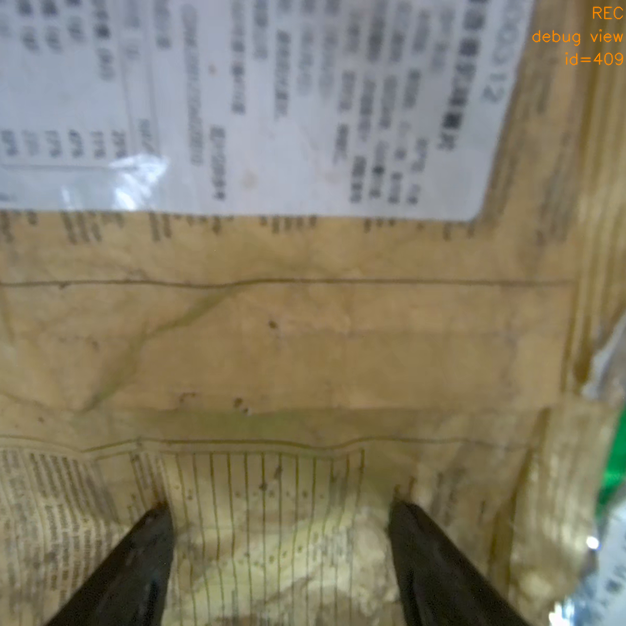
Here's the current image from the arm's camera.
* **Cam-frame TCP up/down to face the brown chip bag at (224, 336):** up
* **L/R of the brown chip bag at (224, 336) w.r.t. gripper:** left
